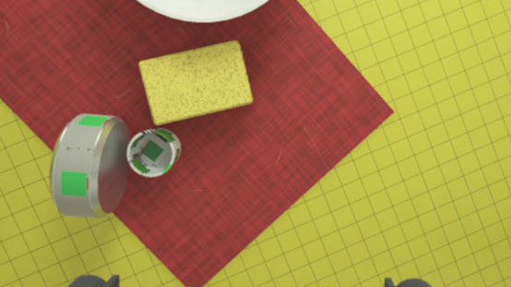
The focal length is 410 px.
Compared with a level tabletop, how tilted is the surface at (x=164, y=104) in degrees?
0

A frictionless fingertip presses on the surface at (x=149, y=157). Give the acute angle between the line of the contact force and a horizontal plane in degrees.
90

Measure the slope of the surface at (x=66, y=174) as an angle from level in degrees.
1

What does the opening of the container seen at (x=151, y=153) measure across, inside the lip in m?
0.036

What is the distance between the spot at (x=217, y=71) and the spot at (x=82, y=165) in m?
0.128

